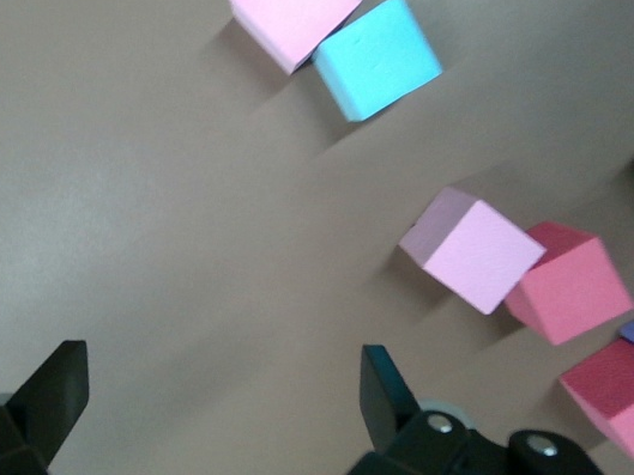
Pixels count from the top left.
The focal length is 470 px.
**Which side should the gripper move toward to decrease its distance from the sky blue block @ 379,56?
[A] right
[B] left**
A

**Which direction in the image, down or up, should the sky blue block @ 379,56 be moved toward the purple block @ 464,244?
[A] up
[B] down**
B

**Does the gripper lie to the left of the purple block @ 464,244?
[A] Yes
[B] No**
A

